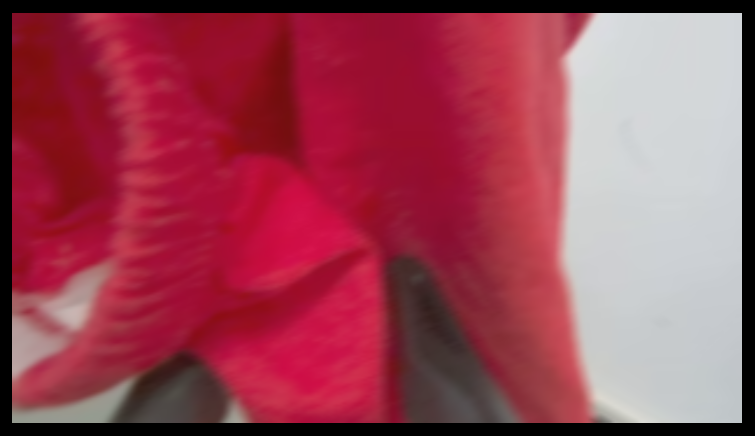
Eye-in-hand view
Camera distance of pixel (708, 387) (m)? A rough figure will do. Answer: Depth: 0.57 m.
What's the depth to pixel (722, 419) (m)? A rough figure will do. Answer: I'd say 0.57 m.
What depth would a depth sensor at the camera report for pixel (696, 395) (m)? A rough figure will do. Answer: Approximately 0.58 m.
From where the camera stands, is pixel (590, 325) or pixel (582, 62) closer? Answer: That's pixel (582, 62).
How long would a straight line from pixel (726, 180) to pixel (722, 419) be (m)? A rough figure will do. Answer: It comes to 0.26 m.
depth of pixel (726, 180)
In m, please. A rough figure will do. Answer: The depth is 0.48 m.
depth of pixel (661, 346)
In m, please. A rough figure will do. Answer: About 0.59 m.
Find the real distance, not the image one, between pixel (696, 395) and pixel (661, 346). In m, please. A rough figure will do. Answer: approx 0.06 m
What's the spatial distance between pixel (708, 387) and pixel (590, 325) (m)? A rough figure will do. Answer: About 0.13 m.
